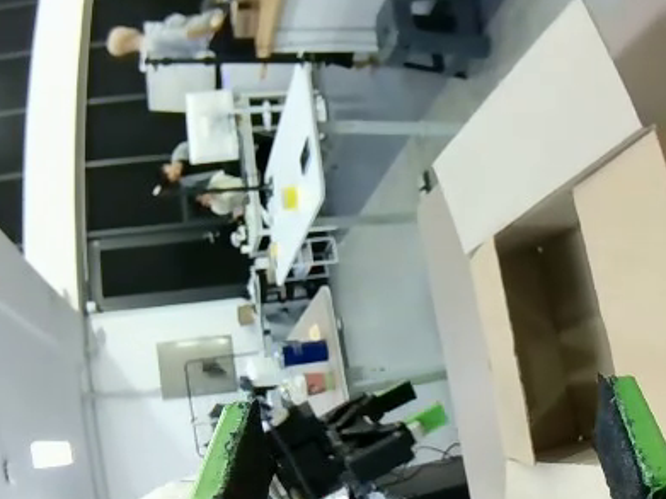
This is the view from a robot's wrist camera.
Estimate, in the real 3D scene, the distance from the spot at (484, 395) to the spot at (242, 271).
4.86 metres

How far away does the spot at (45, 215) sit from the point where this was shot?
5.02 metres

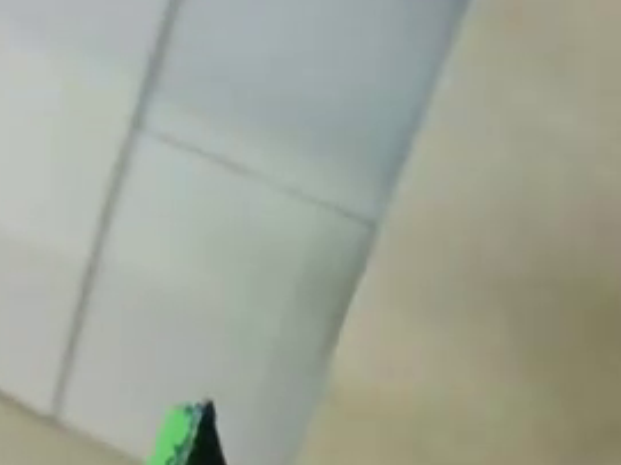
Estimate, in the real 3D scene, the distance from the spot at (599, 351) to the spot at (65, 454).
0.22 metres

How far away does the spot at (599, 351) sit from the point where this was shot?
0.16 metres

